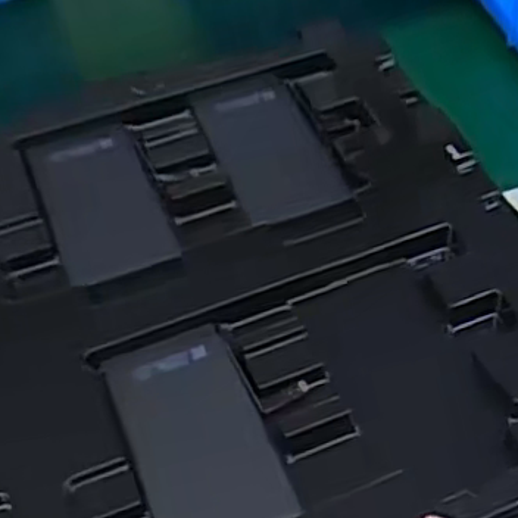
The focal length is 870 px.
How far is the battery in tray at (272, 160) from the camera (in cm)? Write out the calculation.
Endpoints: (237, 85), (303, 216)
Actual span: about 6.3 cm
Span in the image = sqrt((303 - 237)^2 + (216 - 85)^2) = 147 px
Depth = focal length * actual span / span in the image = 870 * 6.3 / 147 = 37.3 cm
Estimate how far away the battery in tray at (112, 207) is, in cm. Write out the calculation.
Endpoints: (80, 134), (128, 275)
Actual span: about 6.1 cm
Span in the image = sqrt((128 - 80)^2 + (275 - 134)^2) = 149 px
Depth = focal length * actual span / span in the image = 870 * 6.1 / 149 = 35.6 cm
